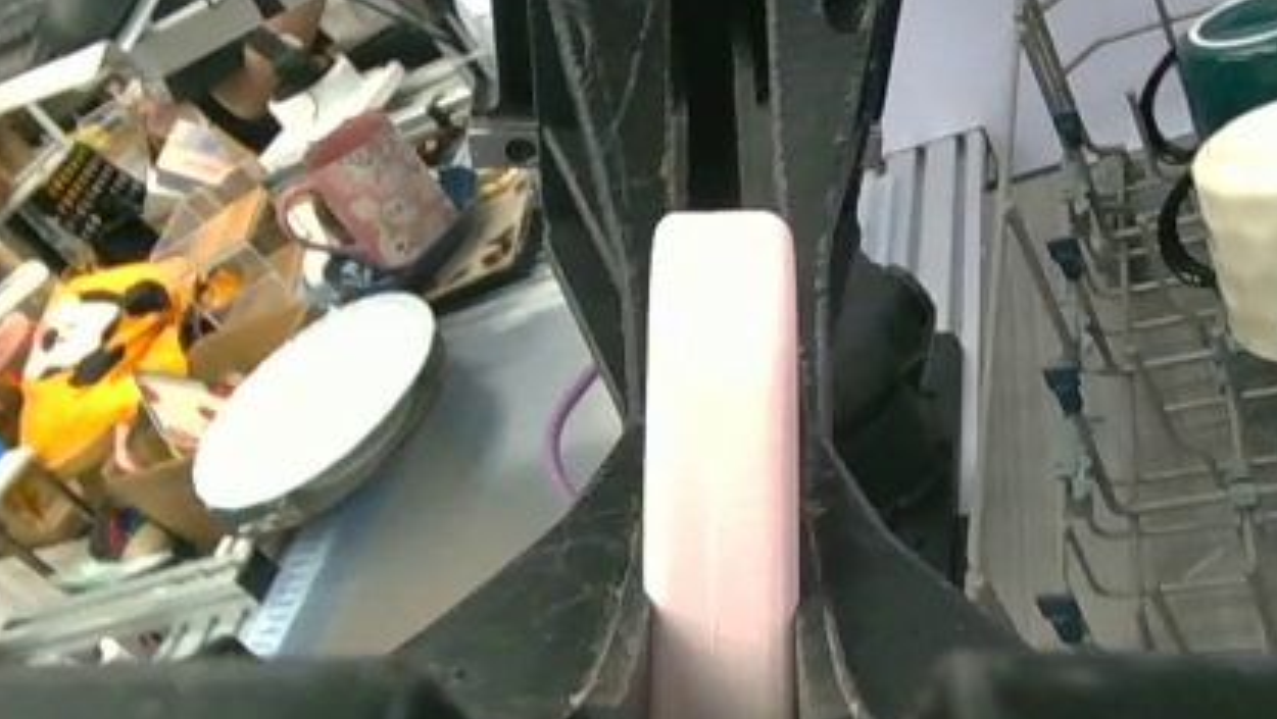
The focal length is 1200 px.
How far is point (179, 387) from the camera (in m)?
2.332
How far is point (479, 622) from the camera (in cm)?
8.4
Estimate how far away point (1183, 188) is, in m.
0.553
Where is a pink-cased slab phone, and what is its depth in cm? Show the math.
Location: (724, 417)
Opposite edges: (653, 628), (791, 628)
Size in the image = 791 − 653 = 138 px
True size ≈ 1.0 cm
Depth = focal length × true size ÷ size in the image = 1200 × 1.0 ÷ 138 = 8.7 cm
